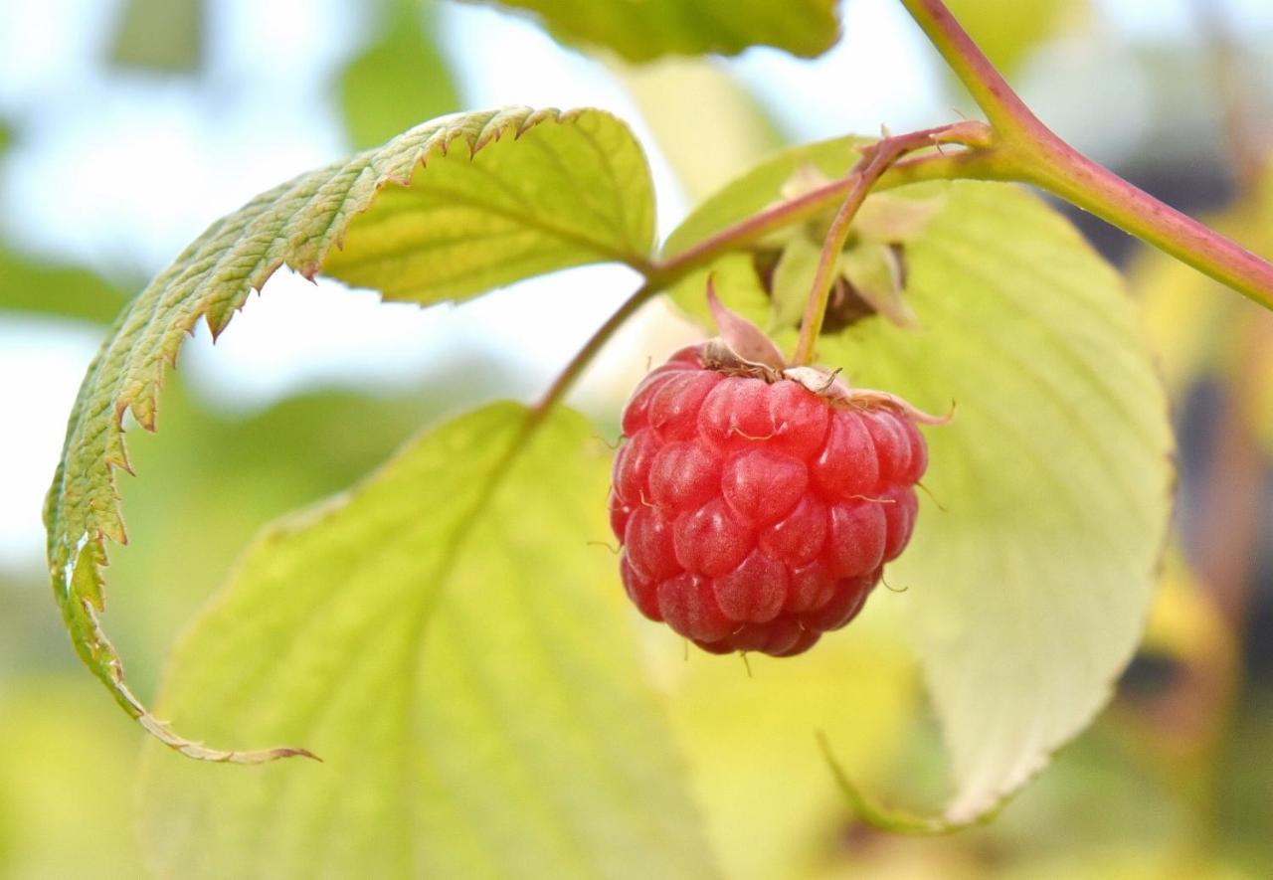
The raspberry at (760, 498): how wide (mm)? approx. 18 mm
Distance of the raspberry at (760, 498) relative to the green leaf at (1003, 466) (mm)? approx. 33 mm
